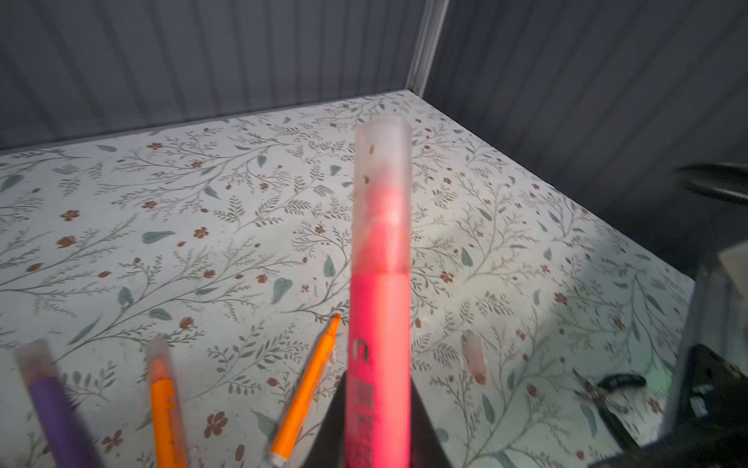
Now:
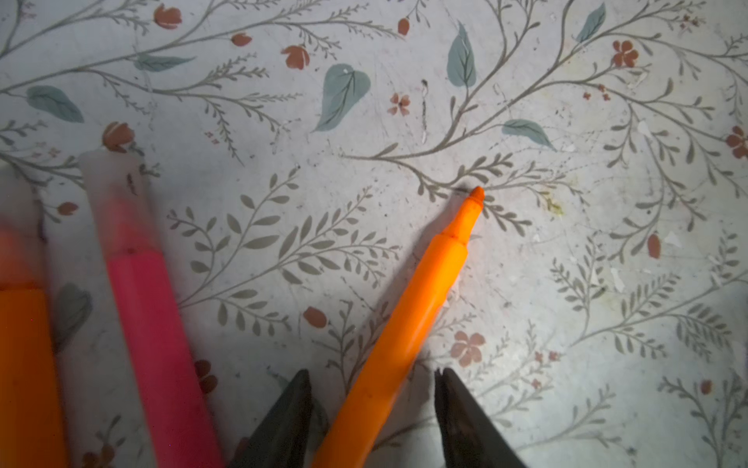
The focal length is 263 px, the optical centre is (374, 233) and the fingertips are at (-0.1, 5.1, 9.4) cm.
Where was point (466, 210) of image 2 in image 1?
[333, 323]
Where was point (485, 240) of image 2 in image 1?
[345, 334]
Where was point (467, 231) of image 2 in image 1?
[334, 330]
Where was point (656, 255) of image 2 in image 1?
[419, 326]
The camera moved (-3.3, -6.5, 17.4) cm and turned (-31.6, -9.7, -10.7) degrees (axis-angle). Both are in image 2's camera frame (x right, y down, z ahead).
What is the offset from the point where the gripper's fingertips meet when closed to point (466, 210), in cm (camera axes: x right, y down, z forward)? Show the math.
Match in image 1: (333, 323)
Lens distortion: small
With the camera's turn undone = (333, 323) rotated by (31.6, 9.7, 10.7) degrees = (377, 169)
Parallax in x = 377 - 466 = -89 px
Pixels from centre = 377 - 374 = 3 px
Depth = (focal length * move right - pixels from centre * move ahead) / parallax = (263 * (-3.3) - 3 * 17.4) / (-89) = (-867.9 - 52.2) / (-89) = -920.1 / (-89) = 10.3 cm
Right of the camera = (x - centre x) * depth / focal length = (466 - 374) * 10.3 / 263 = 3.6 cm
Down from the camera = (y - centre y) * depth / focal length = (210 - 233) * 10.3 / 263 = -0.9 cm
Offset = (right, down, depth) - fingertips = (3.6, -0.9, 10.3) - (-0.1, 5.1, 9.4) = (3.7, -6.0, 0.9) cm
Would closing now pinch that exact spot? no
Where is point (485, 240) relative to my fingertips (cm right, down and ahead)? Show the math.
Match in image 1: (345, 334)
Lens distortion: small
With the camera's turn undone = (345, 334) rotated by (31.6, 9.7, 10.7) degrees = (387, 182)
Parallax in x = 387 - 485 = -98 px
Pixels from centre = 387 - 374 = 13 px
Depth = (focal length * move right - pixels from centre * move ahead) / parallax = (263 * (-3.3) - 13 * 17.4) / (-98) = (-867.9 - 226.2) / (-98) = -1094.1 / (-98) = 11.2 cm
Right of the camera = (x - centre x) * depth / focal length = (485 - 374) * 11.2 / 263 = 4.7 cm
Down from the camera = (y - centre y) * depth / focal length = (240 - 233) * 11.2 / 263 = 0.3 cm
Offset = (right, down, depth) - fingertips = (4.7, 0.3, 11.2) - (-0.1, 5.1, 9.4) = (4.8, -4.8, 1.8) cm
Would closing now pinch that exact spot? no
